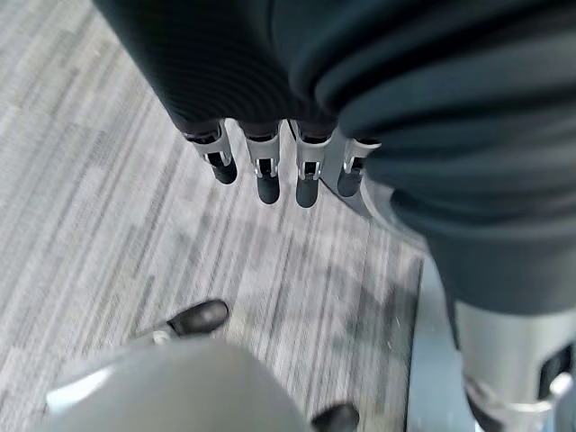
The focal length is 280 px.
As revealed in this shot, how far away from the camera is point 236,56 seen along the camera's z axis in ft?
0.210

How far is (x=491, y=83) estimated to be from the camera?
0.044 metres

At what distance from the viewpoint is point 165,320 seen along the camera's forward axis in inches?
21.00

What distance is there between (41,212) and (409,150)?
70.8 cm

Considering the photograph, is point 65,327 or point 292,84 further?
point 65,327

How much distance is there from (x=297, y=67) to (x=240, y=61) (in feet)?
0.050

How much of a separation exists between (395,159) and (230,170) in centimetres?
13.0

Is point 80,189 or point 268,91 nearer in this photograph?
point 268,91

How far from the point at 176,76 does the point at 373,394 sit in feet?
2.177

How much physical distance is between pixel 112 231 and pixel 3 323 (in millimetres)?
237

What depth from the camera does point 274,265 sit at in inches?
23.36

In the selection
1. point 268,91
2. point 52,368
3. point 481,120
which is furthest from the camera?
point 52,368

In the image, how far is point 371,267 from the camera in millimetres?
640

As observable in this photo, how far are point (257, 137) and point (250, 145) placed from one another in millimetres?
11

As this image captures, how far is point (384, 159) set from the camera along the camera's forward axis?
0.071 metres

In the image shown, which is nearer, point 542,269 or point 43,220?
point 542,269

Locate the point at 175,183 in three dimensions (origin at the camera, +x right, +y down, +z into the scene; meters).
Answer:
(-0.248, -0.102, 0.589)

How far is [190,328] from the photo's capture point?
52.4 cm

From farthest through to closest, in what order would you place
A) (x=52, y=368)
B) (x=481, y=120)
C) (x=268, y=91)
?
(x=52, y=368) → (x=268, y=91) → (x=481, y=120)

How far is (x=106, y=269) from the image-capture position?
53.6 centimetres

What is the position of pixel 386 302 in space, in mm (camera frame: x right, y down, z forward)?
(206, 158, 631)

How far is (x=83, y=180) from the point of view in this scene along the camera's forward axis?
22.24 inches

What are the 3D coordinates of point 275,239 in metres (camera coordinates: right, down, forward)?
(-0.040, 0.017, 0.604)
